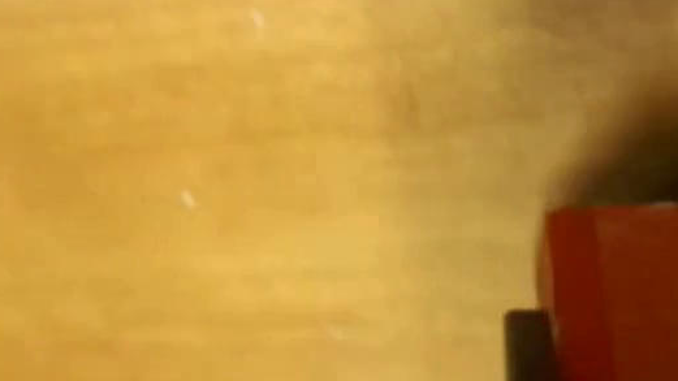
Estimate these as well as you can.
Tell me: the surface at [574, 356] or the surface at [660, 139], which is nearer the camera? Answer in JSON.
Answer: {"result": "surface at [574, 356]"}
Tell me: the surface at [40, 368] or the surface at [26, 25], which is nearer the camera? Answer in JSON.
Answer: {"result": "surface at [26, 25]"}
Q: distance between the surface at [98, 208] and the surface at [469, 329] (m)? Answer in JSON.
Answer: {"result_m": 0.136}
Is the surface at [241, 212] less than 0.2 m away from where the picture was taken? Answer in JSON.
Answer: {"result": false}
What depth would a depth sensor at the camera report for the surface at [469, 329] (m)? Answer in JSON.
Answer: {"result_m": 0.352}
